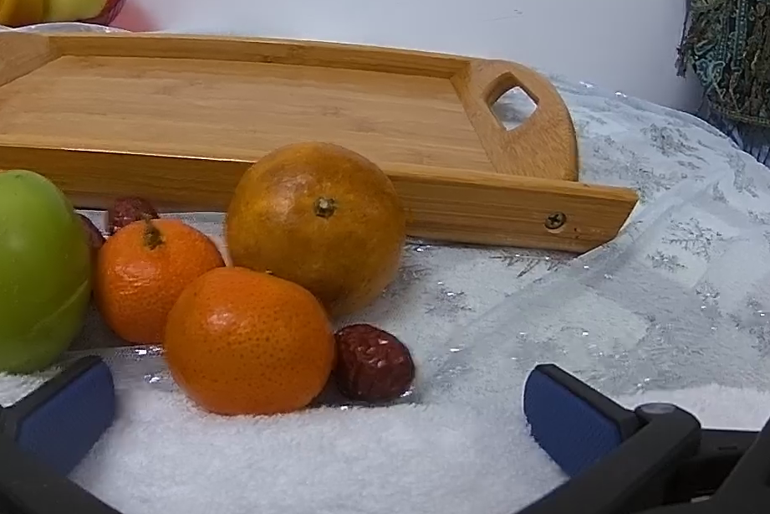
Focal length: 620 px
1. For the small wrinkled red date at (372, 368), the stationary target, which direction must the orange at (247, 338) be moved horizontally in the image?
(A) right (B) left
A
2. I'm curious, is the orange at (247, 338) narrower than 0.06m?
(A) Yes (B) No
A
